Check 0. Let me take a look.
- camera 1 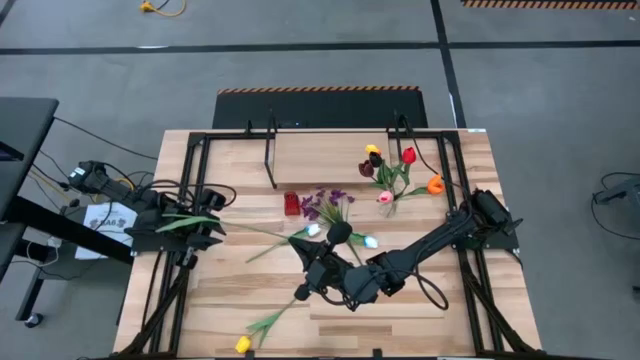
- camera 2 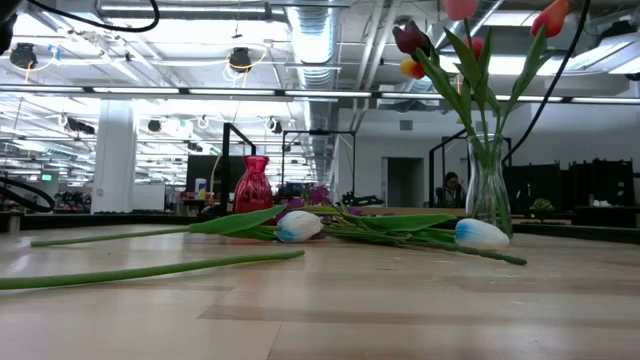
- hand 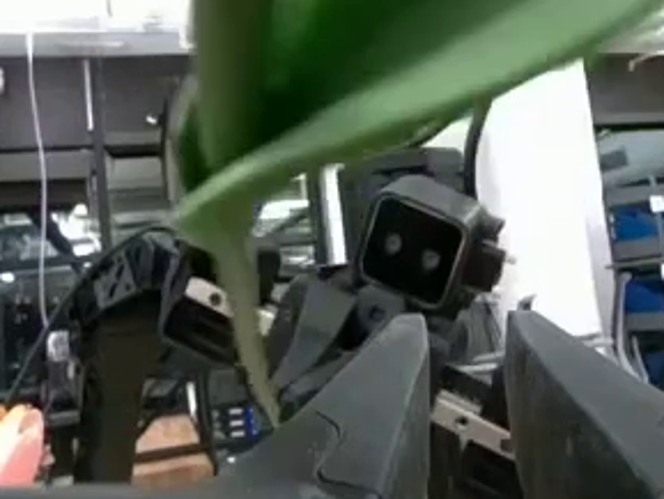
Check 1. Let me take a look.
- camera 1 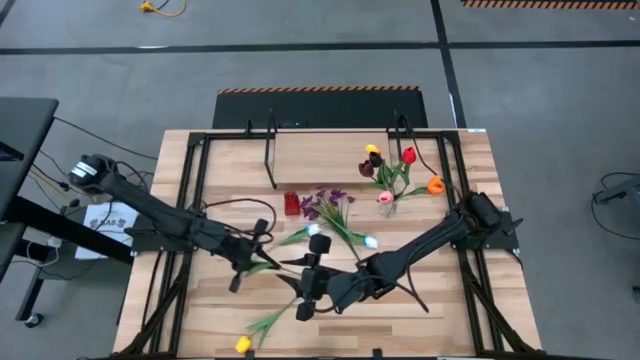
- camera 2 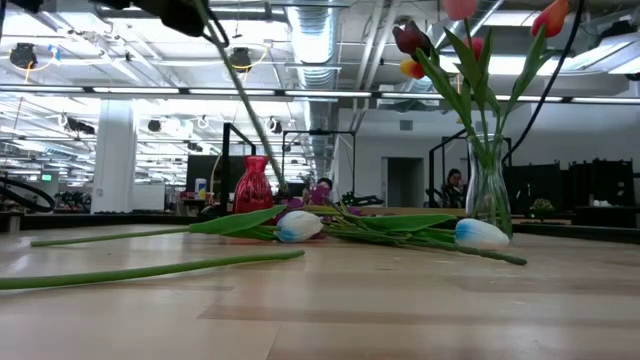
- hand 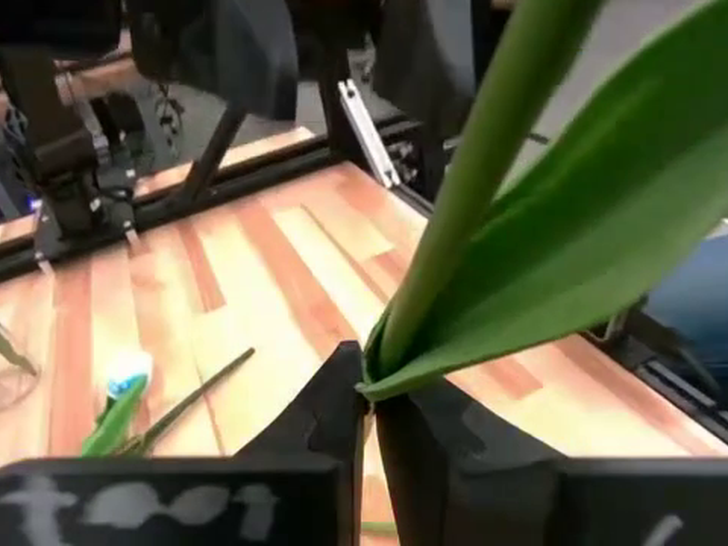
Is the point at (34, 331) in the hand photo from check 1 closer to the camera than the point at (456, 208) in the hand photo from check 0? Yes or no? No.
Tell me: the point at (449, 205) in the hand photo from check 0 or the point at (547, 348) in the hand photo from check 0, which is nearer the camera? The point at (547, 348) in the hand photo from check 0.
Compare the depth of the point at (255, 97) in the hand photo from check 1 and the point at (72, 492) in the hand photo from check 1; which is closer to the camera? The point at (72, 492) in the hand photo from check 1.
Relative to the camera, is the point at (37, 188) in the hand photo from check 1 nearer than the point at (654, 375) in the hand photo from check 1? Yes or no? No.
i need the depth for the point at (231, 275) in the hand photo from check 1 50.8 cm.
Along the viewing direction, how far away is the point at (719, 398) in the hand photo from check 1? 32.0 cm.
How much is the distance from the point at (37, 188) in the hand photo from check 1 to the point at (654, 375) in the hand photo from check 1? 62.2 cm.
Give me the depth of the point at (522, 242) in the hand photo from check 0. 416.7 cm.
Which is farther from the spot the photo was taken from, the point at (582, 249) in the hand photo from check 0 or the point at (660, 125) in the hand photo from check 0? The point at (660, 125) in the hand photo from check 0.
